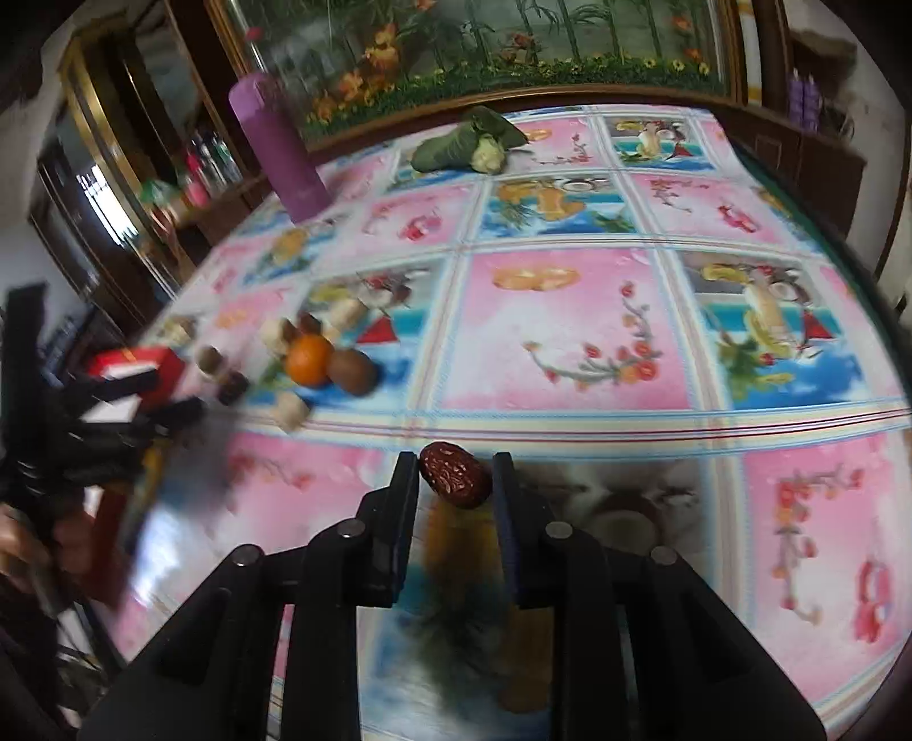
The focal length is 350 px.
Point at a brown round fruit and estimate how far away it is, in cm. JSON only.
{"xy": [352, 371], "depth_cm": 17.8}
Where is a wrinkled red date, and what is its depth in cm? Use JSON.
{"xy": [455, 482], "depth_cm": 11.8}
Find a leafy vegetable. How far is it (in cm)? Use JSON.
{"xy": [462, 147], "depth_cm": 33.2}
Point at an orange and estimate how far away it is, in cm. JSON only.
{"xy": [308, 359], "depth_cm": 18.8}
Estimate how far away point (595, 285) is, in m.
0.195
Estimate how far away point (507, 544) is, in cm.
8.0
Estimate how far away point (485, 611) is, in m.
0.108
